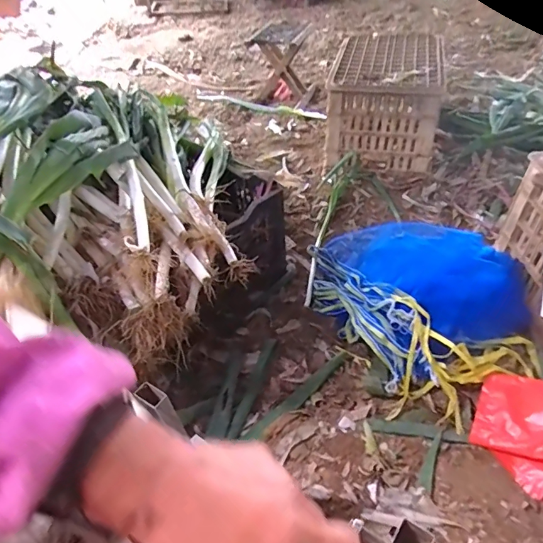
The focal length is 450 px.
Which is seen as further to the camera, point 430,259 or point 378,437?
point 430,259

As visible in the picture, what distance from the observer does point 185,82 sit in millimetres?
2116

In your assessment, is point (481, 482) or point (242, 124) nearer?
point (481, 482)

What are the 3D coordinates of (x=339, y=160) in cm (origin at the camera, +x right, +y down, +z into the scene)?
(21.6, -35.4, 143.6)

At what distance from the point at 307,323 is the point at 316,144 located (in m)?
0.798

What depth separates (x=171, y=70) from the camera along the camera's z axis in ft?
7.128

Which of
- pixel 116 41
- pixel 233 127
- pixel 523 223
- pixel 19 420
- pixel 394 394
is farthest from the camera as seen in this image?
pixel 116 41

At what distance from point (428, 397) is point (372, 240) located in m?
0.447

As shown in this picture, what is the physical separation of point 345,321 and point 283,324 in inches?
5.65

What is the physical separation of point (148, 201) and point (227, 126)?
3.266ft

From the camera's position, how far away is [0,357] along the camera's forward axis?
225mm

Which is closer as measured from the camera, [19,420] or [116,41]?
[19,420]

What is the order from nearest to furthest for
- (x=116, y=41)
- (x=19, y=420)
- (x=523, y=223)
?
(x=19, y=420) → (x=523, y=223) → (x=116, y=41)

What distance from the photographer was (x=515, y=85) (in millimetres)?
1851

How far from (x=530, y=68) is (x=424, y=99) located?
1127mm

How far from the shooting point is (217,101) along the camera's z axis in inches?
76.22

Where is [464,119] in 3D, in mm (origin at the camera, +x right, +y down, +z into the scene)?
(687, -539, 1597)

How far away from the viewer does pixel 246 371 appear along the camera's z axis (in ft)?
3.050

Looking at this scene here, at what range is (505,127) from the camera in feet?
5.027

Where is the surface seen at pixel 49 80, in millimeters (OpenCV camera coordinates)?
(-521, -450, 1057)

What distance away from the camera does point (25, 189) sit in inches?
26.73

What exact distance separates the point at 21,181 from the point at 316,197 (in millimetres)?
870

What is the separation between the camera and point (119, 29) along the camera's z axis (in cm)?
248.0
